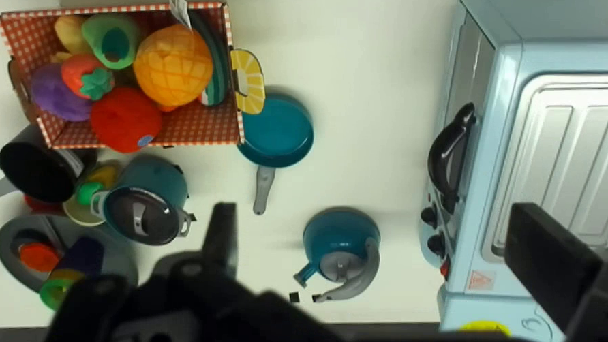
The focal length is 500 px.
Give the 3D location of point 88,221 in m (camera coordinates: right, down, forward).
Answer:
(-0.331, 0.078, 0.751)

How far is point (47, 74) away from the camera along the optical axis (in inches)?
22.23

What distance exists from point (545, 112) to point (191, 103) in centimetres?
42.8

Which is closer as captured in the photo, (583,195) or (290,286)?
(583,195)

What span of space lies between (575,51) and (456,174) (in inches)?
6.39

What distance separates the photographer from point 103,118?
56.6cm

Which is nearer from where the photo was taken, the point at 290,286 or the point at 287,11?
the point at 287,11

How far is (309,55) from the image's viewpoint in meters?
0.66

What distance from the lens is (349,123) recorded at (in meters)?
0.72

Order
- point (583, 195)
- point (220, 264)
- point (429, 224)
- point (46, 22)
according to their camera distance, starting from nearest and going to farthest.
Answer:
point (220, 264)
point (583, 195)
point (46, 22)
point (429, 224)

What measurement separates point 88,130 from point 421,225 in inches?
19.29

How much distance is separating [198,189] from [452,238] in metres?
0.40

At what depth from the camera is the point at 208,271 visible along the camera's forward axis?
0.12 metres

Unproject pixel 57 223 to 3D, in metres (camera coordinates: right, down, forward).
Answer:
(-0.420, 0.090, 0.831)

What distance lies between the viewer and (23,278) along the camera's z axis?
2.922 feet

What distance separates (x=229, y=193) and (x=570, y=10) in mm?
522

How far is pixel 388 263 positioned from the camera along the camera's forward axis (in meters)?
0.89

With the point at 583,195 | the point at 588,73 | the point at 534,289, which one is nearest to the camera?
the point at 534,289

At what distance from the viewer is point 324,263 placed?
0.78 metres

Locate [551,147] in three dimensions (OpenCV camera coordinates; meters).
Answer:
(0.234, -0.023, 0.491)

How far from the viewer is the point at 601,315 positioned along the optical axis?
0.10 m

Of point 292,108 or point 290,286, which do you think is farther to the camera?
point 290,286

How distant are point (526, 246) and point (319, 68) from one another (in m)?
0.54
